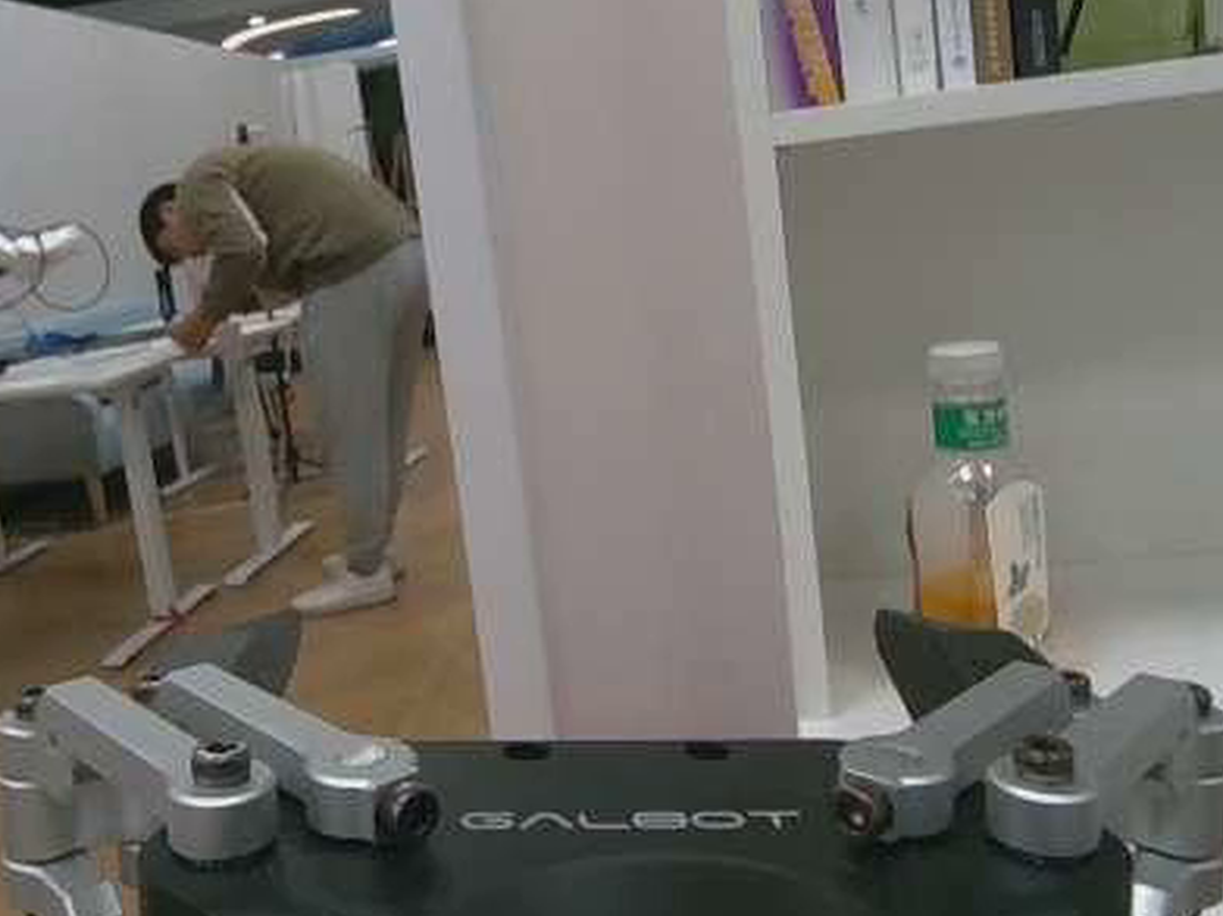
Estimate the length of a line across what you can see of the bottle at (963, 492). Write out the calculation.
True size ≈ 6.6 cm
Edges: (914, 492), (1040, 492)
Size in the image = 1040 − 914 = 126 px
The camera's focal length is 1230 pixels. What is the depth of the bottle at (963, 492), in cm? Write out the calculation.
Distance = focal length × true size / size in the image = 1230 × 6.6 / 126 = 64.4 cm
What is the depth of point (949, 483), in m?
0.686
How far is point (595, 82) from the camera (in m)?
0.916
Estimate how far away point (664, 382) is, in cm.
94.2
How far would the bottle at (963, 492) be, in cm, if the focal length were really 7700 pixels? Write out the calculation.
Distance = focal length × true size / size in the image = 7700 × 6.6 / 126 = 403.3 cm
